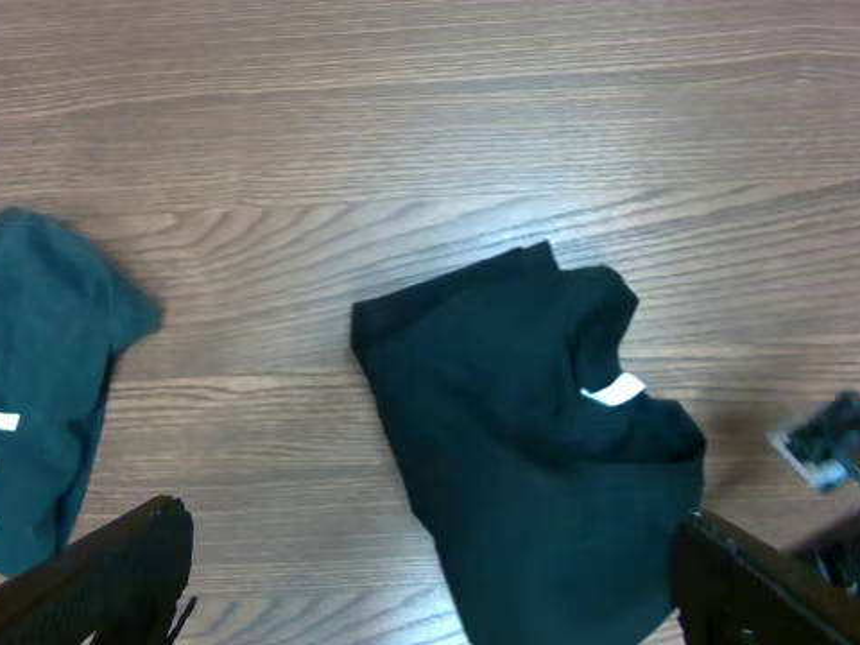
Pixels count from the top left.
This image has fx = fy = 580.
Along where the gripper points, the separation between its tips and the small white tag at pixel column 619, row 393 is 28 cm.
Along where the gripper points, the separation between its tips and the fabric at pixel column 554, row 477 is 23 cm.
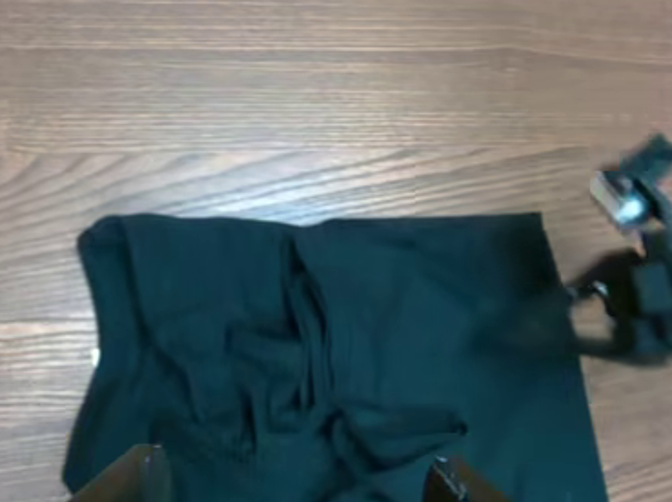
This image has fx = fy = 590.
Along where the gripper points, the separation between its tips and the cloth at pixel column 337, row 350 is 31 cm.
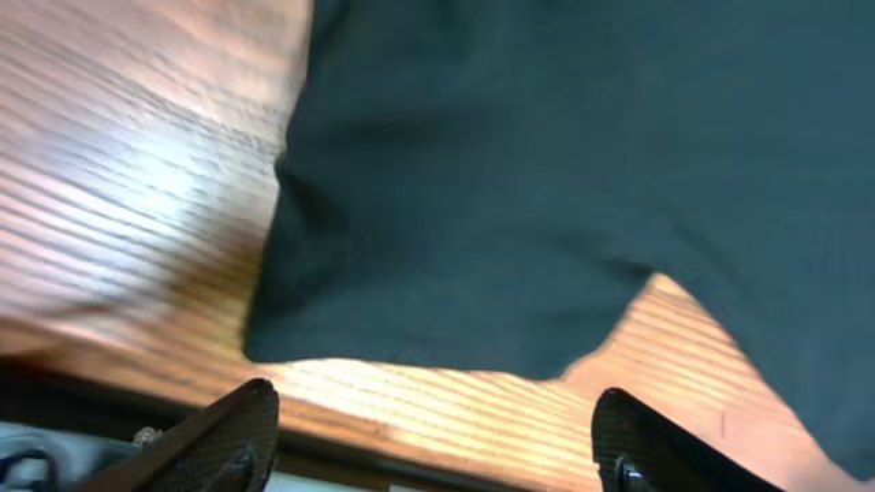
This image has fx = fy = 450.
Along where the gripper points, the separation between its tips and the fabric at pixel column 557, row 148 is 10 cm.
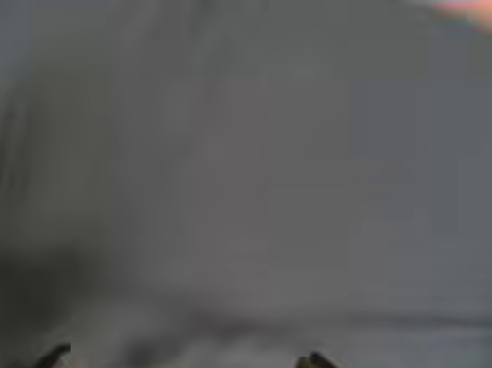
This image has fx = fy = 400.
Along where the gripper points, the separation between its tips and the black T-shirt at pixel column 270, row 180 is 21 cm.
